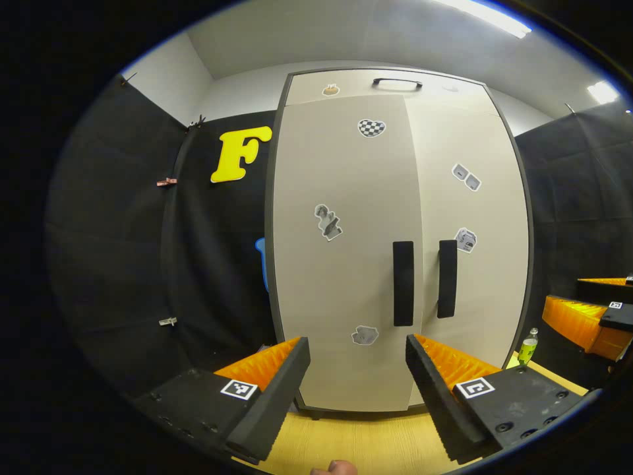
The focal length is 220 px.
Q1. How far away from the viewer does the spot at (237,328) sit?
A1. around 88.3 cm

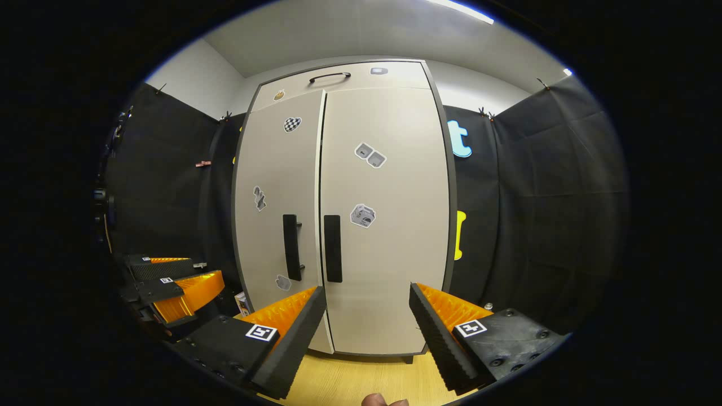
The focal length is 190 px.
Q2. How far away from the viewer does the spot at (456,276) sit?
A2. around 89.7 cm

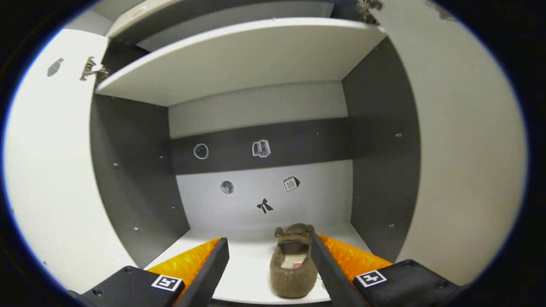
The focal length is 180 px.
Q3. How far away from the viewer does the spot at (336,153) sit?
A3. around 44.8 cm

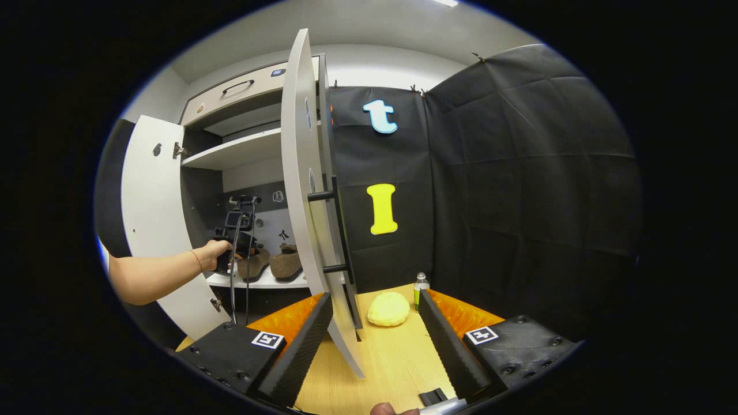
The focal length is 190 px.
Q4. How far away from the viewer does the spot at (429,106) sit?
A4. around 102.2 cm

